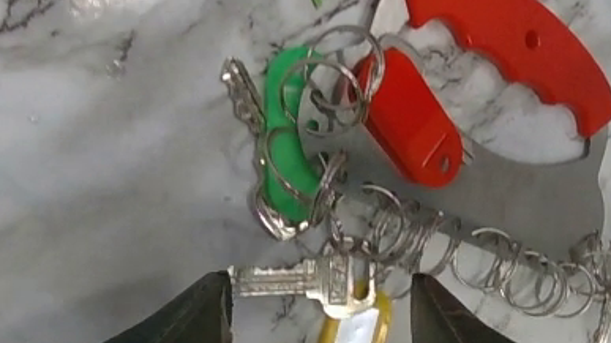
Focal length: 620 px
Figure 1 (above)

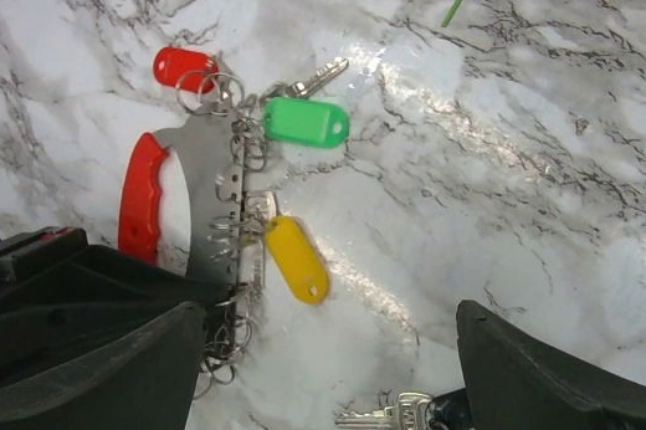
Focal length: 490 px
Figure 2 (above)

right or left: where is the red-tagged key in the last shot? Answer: Left.
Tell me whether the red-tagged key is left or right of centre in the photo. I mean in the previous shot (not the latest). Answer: Right.
